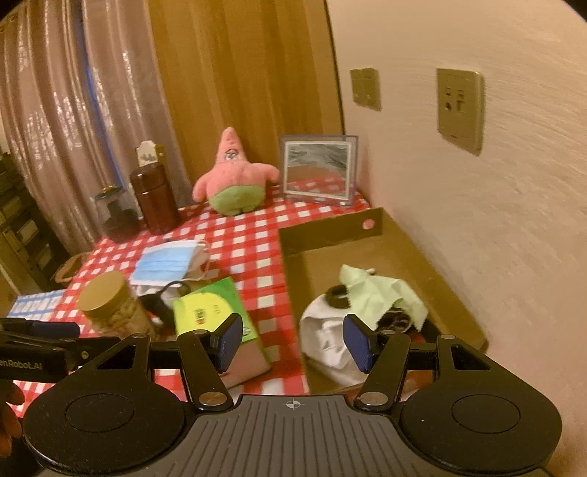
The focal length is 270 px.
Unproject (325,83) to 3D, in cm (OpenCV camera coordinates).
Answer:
(9.1, -48.4, 67.1)

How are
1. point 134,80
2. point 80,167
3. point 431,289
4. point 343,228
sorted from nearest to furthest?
point 431,289 → point 343,228 → point 134,80 → point 80,167

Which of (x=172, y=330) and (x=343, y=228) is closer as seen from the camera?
(x=172, y=330)

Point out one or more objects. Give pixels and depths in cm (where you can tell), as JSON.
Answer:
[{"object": "pale green cloth", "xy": [378, 294], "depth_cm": 36.5}, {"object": "cardboard box", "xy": [407, 263], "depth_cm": 44.2}, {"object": "black ring", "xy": [337, 295]}]

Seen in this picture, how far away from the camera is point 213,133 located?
28.48 inches

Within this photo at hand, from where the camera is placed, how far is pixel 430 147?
0.321m

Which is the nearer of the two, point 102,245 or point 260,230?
point 260,230

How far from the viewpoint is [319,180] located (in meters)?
0.671

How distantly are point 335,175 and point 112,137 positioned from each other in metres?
1.555

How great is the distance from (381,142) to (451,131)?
258 mm

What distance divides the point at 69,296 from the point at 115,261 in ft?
0.560

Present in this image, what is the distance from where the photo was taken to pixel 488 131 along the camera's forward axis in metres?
0.198

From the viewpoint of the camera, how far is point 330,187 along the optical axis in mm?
660

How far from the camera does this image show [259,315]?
427mm

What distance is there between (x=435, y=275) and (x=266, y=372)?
0.269m

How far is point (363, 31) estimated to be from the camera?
39.4 cm

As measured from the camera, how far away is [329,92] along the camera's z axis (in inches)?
27.03

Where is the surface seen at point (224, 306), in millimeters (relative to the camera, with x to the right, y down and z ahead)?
(-87, 67, 337)
